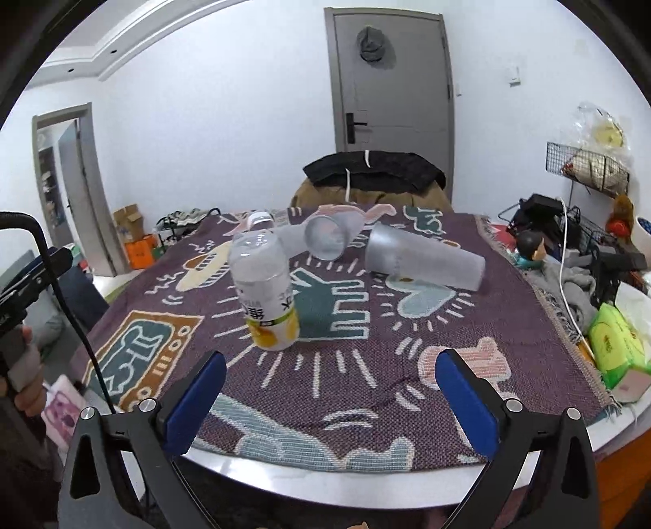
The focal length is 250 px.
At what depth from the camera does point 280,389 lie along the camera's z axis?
245 millimetres

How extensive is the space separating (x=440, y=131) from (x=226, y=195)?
1.78m

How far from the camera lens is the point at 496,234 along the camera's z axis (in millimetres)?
529

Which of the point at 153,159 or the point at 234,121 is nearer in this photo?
the point at 234,121

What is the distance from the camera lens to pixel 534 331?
0.850ft

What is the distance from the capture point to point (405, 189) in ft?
2.42

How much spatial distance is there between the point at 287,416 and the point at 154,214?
2.64m

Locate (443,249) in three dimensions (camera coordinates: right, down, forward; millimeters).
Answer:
(176, -47, 356)

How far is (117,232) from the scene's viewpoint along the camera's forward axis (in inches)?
78.78

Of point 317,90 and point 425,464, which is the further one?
point 317,90

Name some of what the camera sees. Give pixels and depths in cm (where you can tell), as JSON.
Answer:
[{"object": "patterned cloth", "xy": [366, 366], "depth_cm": 26.4}, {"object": "green packet", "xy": [619, 342]}, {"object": "yellow fruit label", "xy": [267, 291], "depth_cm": 24.5}]

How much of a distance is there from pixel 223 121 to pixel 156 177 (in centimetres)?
89.6

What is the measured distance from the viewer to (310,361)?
27.6 centimetres

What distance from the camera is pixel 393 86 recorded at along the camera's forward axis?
133.6 cm

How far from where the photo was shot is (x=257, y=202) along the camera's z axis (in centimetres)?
193.8

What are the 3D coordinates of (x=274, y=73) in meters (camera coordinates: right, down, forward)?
(-0.402, -1.512, 1.343)

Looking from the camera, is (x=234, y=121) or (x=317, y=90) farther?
(x=234, y=121)

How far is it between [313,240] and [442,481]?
1.394 feet
